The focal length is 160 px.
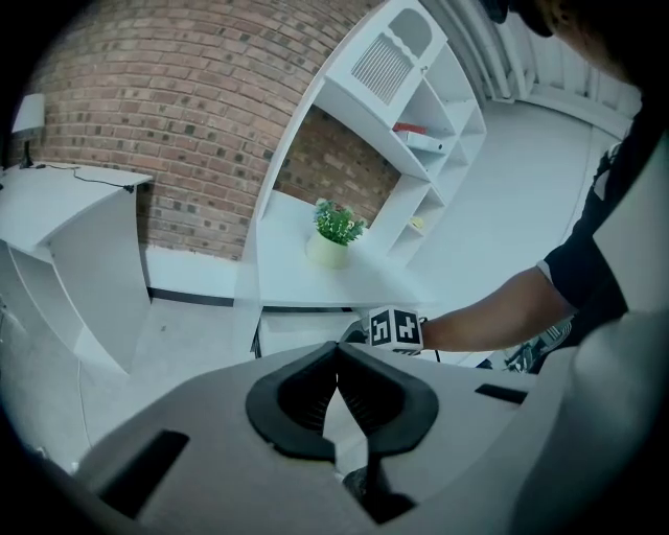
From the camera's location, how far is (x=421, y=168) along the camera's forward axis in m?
0.636

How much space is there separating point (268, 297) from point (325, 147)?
78.3 cm

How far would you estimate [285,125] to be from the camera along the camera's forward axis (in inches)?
22.14

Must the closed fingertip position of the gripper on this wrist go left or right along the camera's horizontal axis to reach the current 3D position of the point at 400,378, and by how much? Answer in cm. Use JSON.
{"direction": "right", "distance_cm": 1.9}

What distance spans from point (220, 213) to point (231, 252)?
0.778 feet

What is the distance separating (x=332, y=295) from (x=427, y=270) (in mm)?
1117

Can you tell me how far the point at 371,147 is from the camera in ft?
2.545

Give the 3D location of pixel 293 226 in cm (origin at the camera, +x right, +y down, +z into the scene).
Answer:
(-16.4, -15.3, 60.6)

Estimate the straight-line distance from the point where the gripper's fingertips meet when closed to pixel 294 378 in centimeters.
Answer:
5.8

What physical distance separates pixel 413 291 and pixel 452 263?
0.620 meters

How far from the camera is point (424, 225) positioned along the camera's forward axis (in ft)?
3.226

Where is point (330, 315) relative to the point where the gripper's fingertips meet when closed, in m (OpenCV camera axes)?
(-0.021, 0.109, 0.387)

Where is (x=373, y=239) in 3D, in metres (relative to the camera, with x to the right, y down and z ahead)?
(0.250, -0.161, 0.990)

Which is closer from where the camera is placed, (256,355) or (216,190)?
(256,355)

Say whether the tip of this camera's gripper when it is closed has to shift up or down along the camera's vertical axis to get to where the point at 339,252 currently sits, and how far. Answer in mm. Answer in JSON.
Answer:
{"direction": "up", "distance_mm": 90}

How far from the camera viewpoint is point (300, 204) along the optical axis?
0.740m

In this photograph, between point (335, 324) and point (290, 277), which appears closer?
point (290, 277)

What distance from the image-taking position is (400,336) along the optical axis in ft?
0.685

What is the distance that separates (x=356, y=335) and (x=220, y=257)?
881 millimetres

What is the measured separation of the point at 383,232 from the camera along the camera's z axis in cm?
93.9

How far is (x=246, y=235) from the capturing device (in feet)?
2.630

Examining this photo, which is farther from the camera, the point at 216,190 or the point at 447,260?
the point at 447,260

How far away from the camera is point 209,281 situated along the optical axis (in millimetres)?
829

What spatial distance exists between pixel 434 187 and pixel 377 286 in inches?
26.67

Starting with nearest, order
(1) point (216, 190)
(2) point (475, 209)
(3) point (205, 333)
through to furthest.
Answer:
(1) point (216, 190)
(3) point (205, 333)
(2) point (475, 209)

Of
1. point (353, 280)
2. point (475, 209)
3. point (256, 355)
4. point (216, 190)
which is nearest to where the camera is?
point (256, 355)

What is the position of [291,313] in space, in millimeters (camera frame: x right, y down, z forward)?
(-121, 137, 420)
